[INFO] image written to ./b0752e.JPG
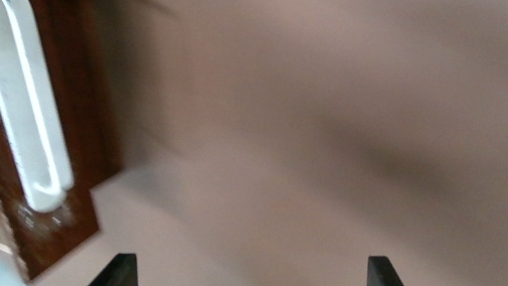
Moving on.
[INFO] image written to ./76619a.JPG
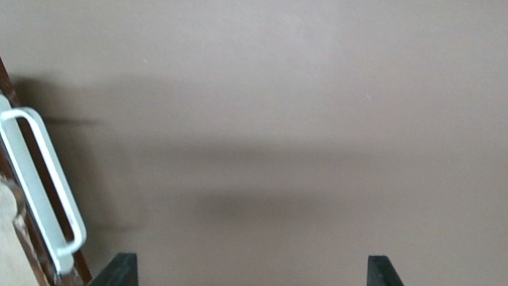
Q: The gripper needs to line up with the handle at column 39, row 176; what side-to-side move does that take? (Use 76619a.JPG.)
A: Left: 25.5cm
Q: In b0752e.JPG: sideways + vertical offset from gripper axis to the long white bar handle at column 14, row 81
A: Left: 20.3cm, then up: 5.4cm
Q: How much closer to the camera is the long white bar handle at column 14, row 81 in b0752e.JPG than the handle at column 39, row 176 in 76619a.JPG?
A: 11.9cm
